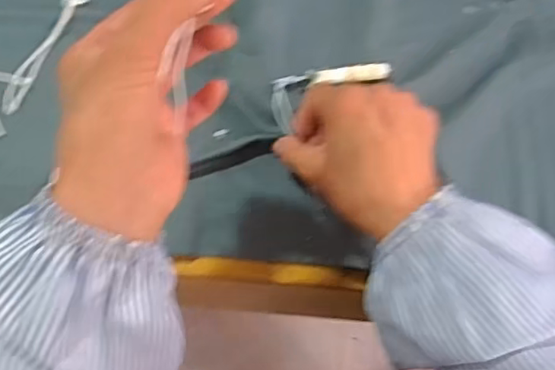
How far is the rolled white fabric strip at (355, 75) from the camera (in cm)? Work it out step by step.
Edges: (310, 78), (392, 72)
True span: about 6.7 cm
Span in pixels = sqrt((392 - 310)^2 + (78 - 72)^2) = 82 px
Focal length: about 580 px
Depth = focal length * true span / span in pixels = 580 * 6.7 / 82 = 47.4 cm
